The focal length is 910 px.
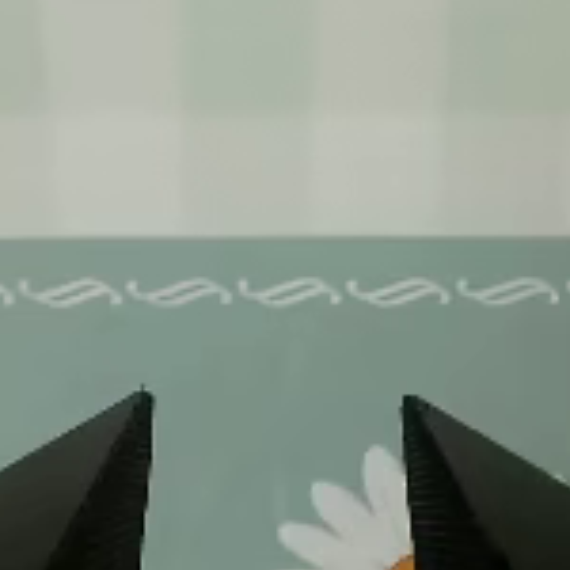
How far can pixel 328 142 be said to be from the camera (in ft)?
0.918

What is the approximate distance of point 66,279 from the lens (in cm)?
29.4

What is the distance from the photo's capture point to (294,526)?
316mm

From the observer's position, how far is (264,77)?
0.275 m

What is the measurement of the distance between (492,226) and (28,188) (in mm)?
146

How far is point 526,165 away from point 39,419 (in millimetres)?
179

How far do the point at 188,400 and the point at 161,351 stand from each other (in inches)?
0.76

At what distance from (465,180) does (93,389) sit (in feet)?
0.456

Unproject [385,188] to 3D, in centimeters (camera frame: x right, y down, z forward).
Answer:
(3.1, -3.0, 28.4)

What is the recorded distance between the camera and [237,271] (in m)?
0.292

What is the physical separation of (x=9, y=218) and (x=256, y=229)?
7.8 centimetres

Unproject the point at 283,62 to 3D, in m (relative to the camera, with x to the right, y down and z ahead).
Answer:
(-0.001, -0.067, 0.273)

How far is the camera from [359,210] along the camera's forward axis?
0.286 m

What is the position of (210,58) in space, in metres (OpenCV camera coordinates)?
(-0.022, -0.068, 0.274)

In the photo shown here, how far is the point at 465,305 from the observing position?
0.293 metres

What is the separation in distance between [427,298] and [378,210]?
0.033 metres

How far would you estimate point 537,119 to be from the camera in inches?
10.88

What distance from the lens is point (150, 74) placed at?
275mm
